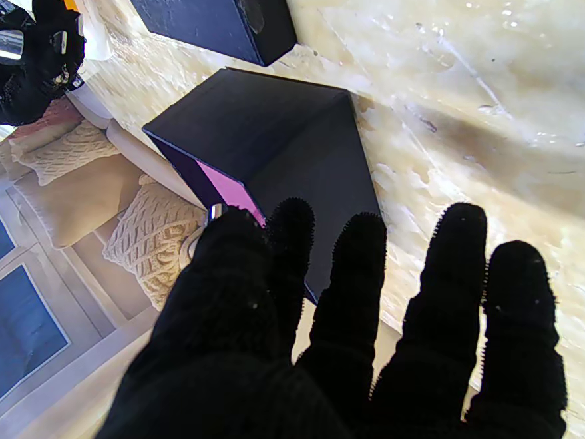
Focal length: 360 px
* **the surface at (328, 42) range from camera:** 17.8cm
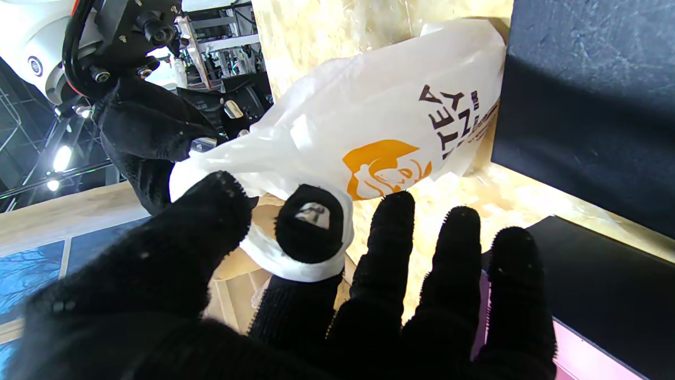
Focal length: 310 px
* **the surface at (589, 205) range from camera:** 18.0cm
